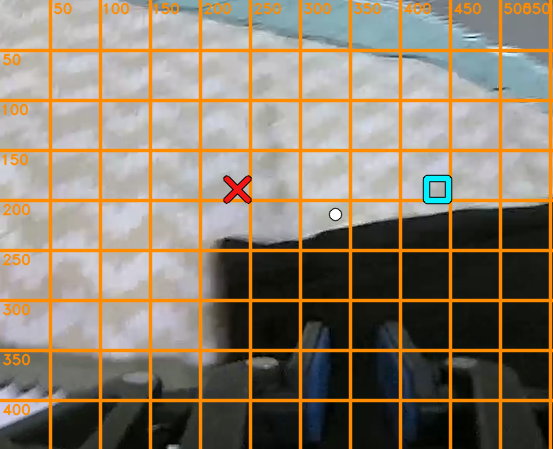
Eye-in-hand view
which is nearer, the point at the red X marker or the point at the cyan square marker the point at the red X marker
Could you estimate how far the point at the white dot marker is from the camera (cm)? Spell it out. thirty-three centimetres
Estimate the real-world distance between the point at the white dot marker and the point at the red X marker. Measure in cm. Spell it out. six centimetres
